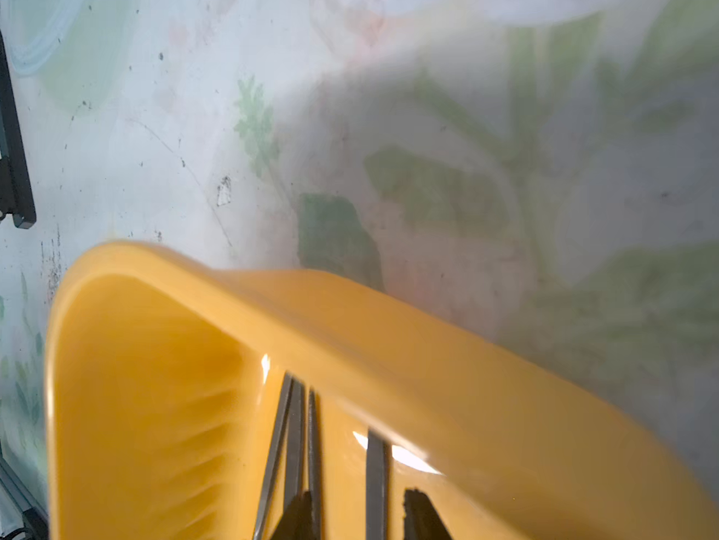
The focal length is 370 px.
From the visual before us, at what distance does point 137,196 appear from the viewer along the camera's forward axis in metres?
0.203

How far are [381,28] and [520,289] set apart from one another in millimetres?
81

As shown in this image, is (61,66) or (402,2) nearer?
(402,2)

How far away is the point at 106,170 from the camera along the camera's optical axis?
8.73 inches

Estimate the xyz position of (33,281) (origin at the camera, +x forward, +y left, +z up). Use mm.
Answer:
(322, 294, -10)

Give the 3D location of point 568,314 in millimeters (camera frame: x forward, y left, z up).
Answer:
(91, -50, -10)

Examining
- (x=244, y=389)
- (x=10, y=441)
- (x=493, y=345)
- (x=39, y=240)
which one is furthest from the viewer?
(x=10, y=441)

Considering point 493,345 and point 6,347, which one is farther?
point 6,347

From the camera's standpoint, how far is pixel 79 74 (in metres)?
0.229

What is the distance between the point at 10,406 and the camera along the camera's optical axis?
1.398 feet

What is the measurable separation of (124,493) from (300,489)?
0.205 ft

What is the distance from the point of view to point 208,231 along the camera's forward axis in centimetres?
16.9

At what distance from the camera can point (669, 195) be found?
80mm

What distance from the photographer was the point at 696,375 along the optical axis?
0.078 metres

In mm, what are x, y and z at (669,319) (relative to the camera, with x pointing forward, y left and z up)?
(80, -66, -10)

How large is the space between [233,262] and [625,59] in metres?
0.141

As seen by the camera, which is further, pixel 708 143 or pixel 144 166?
pixel 144 166

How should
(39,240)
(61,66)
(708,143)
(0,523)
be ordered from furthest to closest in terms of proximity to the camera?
(0,523), (39,240), (61,66), (708,143)

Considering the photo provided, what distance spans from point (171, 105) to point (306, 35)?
0.086 meters

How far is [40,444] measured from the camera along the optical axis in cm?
36.6

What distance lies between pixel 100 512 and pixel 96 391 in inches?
1.74

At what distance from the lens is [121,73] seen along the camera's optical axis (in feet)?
0.657

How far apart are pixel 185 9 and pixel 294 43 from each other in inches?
2.76
